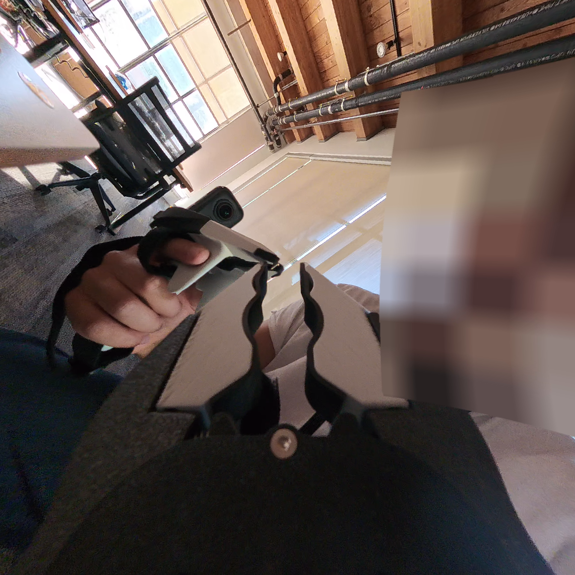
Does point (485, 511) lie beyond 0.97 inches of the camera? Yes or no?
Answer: yes
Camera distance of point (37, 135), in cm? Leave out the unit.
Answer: 23.7
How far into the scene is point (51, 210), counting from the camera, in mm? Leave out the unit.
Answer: 1472
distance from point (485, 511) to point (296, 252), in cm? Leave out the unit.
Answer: 271.2
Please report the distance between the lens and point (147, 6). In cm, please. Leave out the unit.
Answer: 419.1
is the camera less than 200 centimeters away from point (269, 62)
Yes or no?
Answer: no
